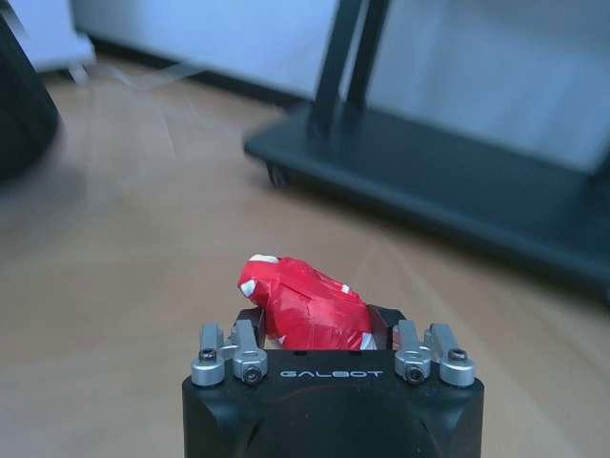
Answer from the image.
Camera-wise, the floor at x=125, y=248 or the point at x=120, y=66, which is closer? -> the floor at x=125, y=248
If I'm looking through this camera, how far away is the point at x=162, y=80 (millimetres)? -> 1075 millimetres
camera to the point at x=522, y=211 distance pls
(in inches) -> 22.6 inches
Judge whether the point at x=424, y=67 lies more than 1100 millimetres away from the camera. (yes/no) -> no
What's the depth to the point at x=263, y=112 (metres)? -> 1.003 metres
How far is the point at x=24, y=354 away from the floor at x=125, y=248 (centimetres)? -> 16.9 centimetres
